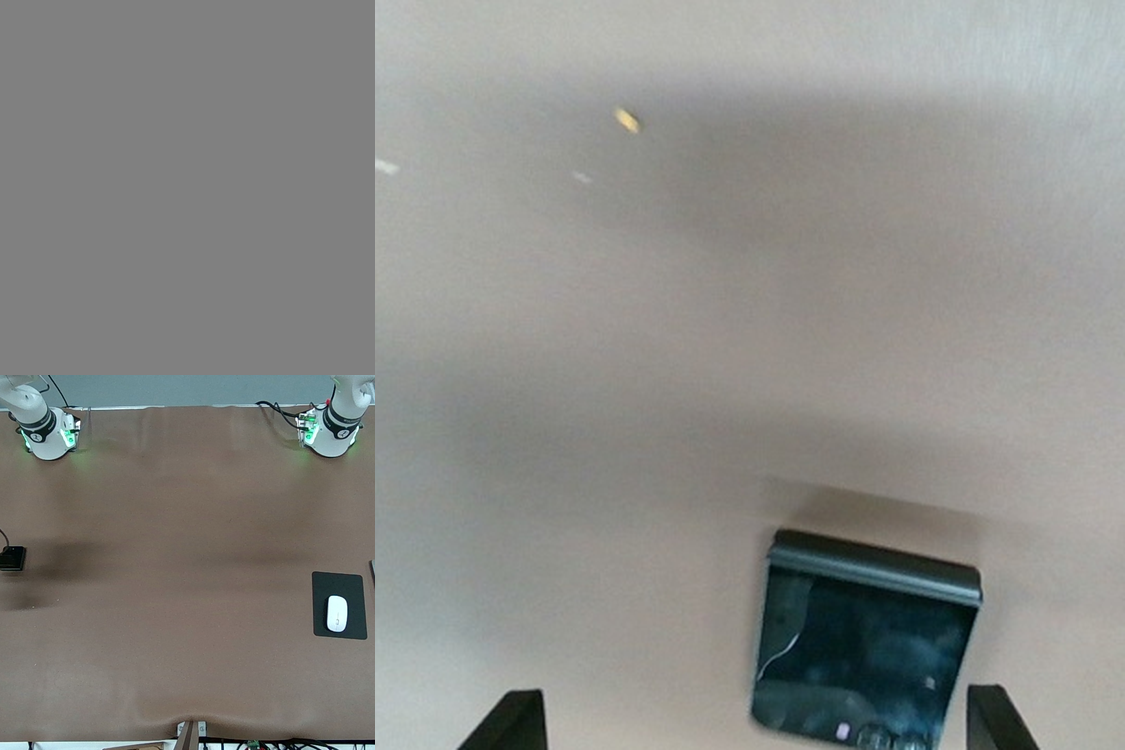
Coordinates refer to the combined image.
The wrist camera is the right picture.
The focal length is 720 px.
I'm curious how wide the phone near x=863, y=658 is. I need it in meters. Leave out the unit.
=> 0.070
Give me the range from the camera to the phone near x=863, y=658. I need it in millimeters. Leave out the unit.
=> 252
